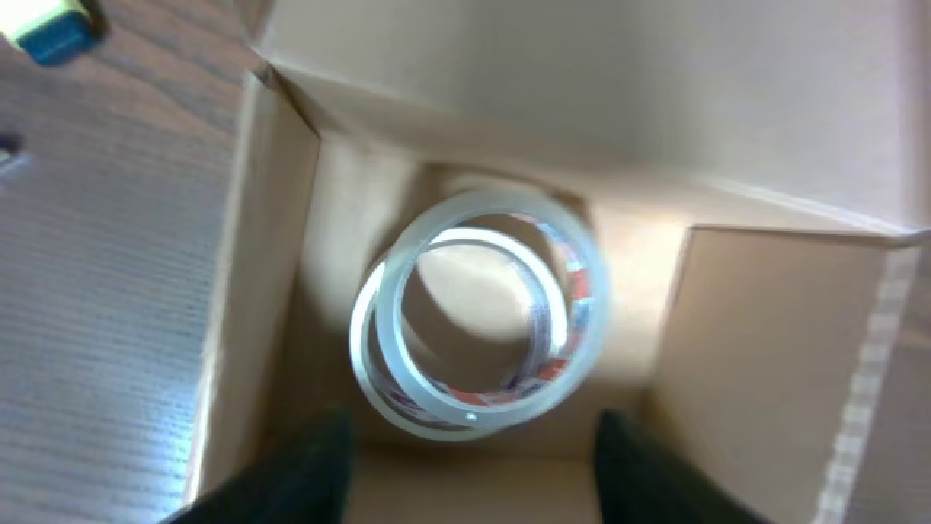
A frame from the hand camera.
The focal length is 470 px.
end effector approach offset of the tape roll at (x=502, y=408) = 2.9 in
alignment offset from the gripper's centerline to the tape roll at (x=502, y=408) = Right by 0.6 in, down by 2.5 in
